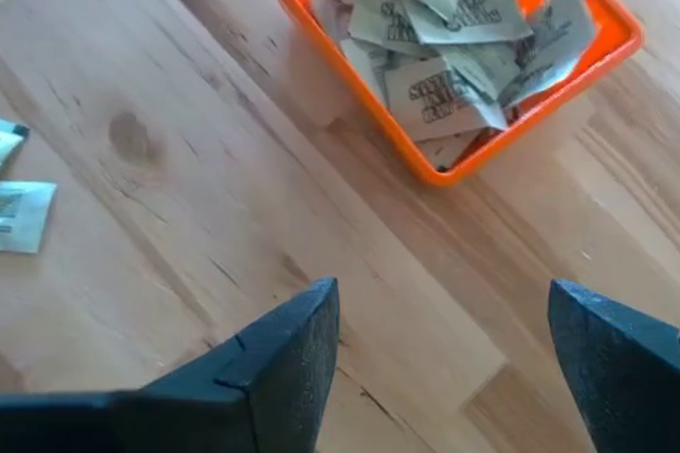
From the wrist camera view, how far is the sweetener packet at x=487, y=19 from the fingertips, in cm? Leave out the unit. 15.5
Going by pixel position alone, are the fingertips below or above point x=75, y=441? above
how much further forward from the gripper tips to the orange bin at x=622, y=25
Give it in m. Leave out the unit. 0.108
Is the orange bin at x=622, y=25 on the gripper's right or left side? right
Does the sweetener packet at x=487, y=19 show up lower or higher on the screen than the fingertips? higher
